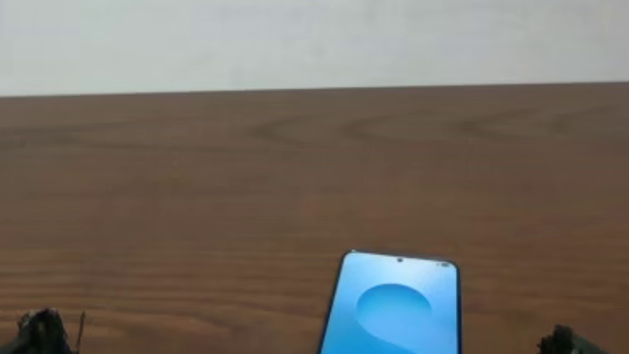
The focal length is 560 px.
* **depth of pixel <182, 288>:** 13.8 inches.
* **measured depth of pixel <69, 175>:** 18.3 inches.
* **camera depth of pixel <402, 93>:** 23.6 inches.
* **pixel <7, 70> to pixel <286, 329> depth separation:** 10.5 inches.
